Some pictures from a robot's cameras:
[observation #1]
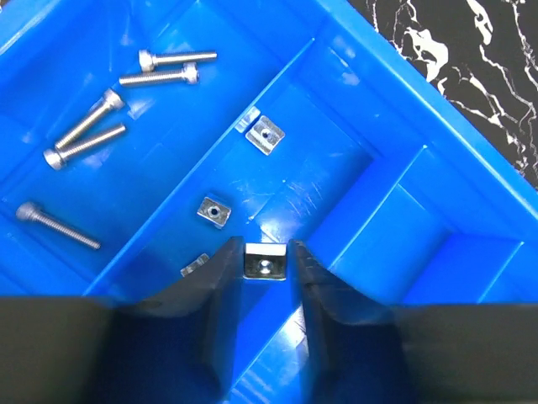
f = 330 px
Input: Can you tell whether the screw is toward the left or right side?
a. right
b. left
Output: b.
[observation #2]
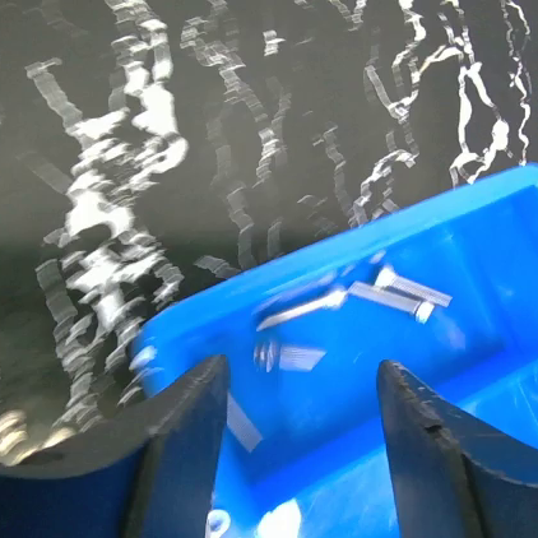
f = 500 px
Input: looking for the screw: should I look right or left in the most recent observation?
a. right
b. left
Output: a.
